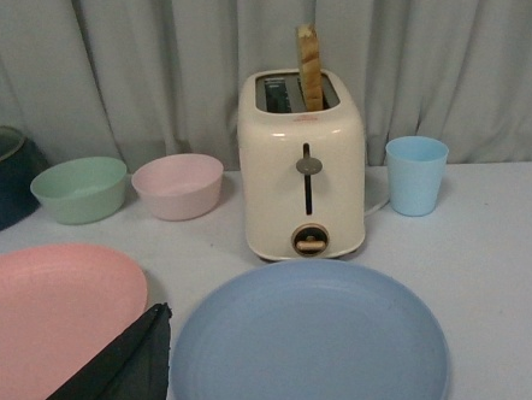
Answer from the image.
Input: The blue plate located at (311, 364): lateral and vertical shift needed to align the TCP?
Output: 0.6 cm to the left, 25.7 cm down
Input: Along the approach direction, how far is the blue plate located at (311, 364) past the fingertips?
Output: 20.7 cm
